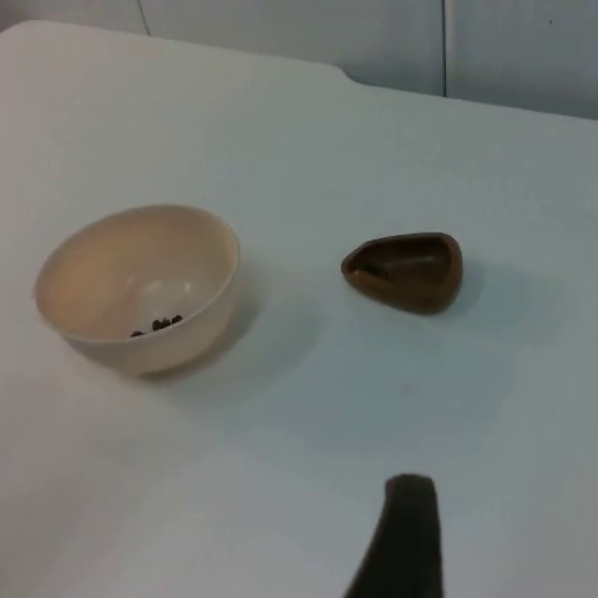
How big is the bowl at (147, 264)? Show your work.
Real size ≈ 13.9 cm
Edge pixels: (35, 290), (232, 290)
Apparent size = 232 - 35 = 197 px
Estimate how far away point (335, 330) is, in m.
0.576
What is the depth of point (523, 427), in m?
0.498
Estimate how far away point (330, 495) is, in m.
0.477
